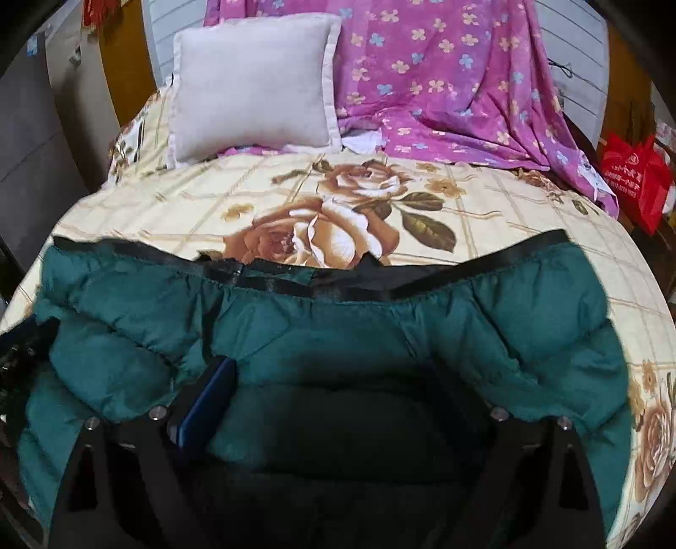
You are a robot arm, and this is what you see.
Please estimate how far pixel x=109, y=235 lies from pixel x=200, y=198. Report lengths in cm. Just the number.
18.6
Quick sanity check: pixel x=420, y=334 more than 30 centimeters out from the camera? (yes/no)
No
Pixel x=287, y=242 and pixel x=196, y=151: which of them is farther from the lens?
pixel x=196, y=151
